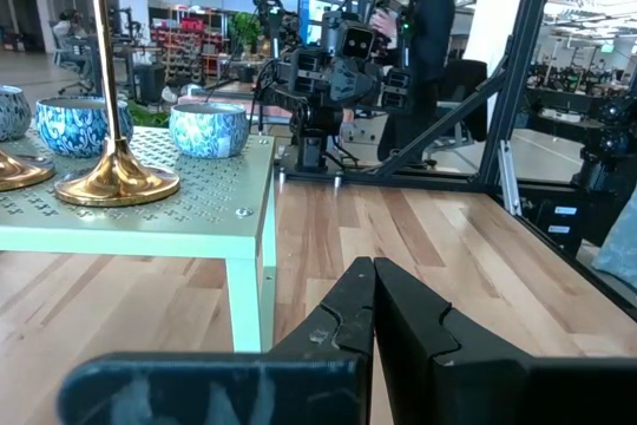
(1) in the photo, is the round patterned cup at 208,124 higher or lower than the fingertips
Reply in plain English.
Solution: In the photo, the round patterned cup at 208,124 appears higher than the fingertips.
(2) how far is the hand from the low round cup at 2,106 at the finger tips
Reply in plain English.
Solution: The gap is 330 millimeters.
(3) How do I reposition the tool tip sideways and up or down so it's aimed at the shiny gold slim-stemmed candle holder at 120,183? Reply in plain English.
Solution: Move 127 millimeters left and 2 millimeters up to align with the shiny gold slim-stemmed candle holder at 120,183.
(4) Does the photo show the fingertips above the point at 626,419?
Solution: Yes.
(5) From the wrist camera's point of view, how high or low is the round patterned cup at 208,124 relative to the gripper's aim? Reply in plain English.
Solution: Moving 22 millimeters up aligns it.
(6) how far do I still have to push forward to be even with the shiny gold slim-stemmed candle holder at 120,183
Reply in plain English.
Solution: Still 101 millimeters.
